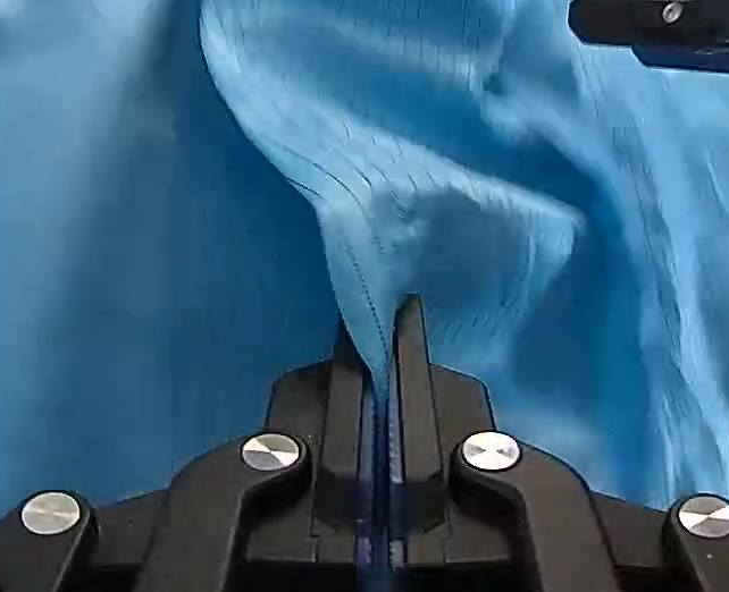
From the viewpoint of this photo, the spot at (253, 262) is 17 cm away.
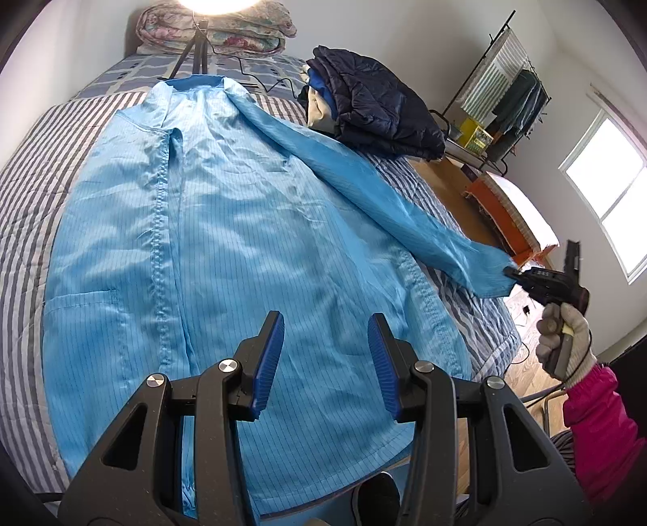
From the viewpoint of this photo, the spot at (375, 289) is 30 cm away.
